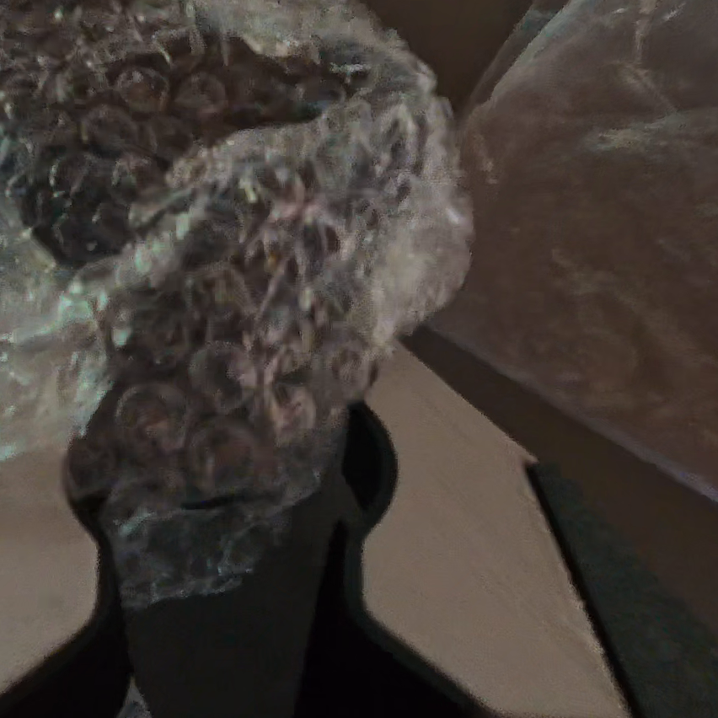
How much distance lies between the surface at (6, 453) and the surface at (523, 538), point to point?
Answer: 6.7 cm
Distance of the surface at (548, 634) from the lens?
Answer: 7.3 cm
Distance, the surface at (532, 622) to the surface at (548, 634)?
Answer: 0.2 cm
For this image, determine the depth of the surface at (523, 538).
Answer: 8.5 cm
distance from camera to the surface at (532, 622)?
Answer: 7.4 cm
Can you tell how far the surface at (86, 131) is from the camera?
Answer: 9.6 cm
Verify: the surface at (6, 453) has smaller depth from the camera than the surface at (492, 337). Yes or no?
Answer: yes
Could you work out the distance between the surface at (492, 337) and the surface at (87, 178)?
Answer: 9.4 cm
